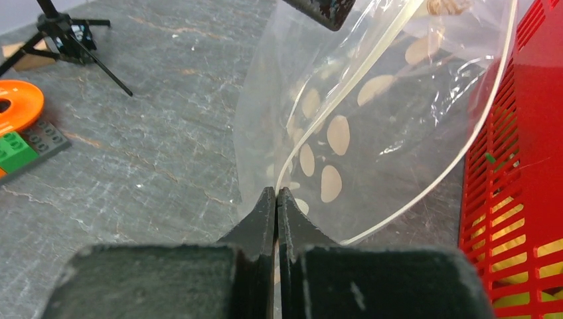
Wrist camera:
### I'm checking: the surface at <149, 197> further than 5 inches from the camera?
Yep

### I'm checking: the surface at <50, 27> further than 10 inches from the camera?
Yep

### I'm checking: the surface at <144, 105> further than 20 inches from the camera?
Nope

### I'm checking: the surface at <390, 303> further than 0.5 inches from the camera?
Yep

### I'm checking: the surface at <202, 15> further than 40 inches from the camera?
Nope

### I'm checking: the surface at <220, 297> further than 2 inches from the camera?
Nope

